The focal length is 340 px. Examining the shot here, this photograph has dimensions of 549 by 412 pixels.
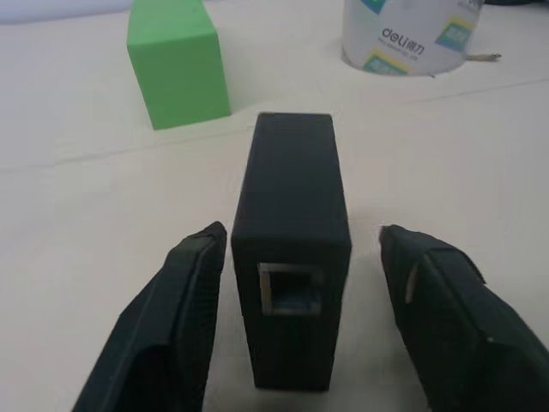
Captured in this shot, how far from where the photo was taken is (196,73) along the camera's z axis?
193 millimetres

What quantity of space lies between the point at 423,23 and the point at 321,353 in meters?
0.22

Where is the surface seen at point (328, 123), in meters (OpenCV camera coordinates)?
(0.016, -0.025, 0.102)

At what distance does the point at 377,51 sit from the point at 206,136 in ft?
0.44

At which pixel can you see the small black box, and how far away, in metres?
(292, 214), 0.072 metres

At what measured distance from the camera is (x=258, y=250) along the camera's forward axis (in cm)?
6.8

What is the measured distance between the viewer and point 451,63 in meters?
0.24

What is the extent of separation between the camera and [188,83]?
195mm

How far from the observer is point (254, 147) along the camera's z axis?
9.3 centimetres

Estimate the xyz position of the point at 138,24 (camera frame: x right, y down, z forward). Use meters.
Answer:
(-0.081, -0.109, 0.198)

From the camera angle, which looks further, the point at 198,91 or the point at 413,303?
the point at 198,91

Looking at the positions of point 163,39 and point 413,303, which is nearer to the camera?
point 413,303

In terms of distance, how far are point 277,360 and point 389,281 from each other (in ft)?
0.12

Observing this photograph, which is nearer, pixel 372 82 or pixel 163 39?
pixel 163 39

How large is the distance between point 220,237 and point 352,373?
53 millimetres

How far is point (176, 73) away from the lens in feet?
0.62

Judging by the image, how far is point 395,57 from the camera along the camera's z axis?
23.2 cm

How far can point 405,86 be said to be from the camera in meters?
0.23
